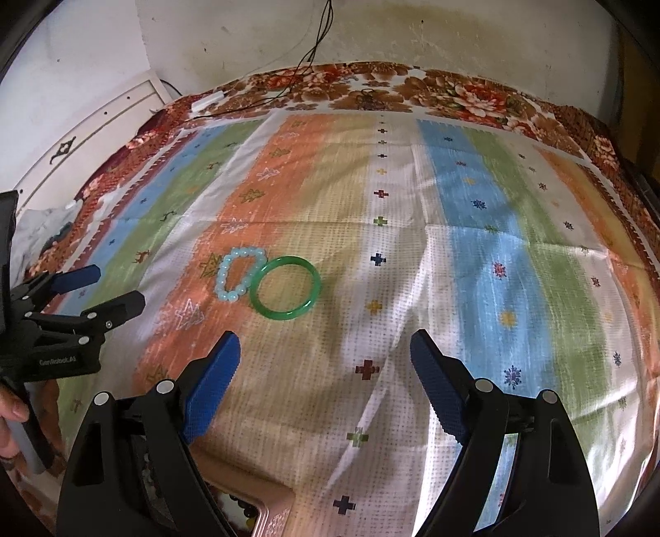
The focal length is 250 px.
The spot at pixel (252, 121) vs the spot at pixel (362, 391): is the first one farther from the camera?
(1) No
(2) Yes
2
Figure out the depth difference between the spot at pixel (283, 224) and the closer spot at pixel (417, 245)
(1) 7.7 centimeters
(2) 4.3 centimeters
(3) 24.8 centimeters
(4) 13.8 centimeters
2
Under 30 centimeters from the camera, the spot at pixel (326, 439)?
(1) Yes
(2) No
1
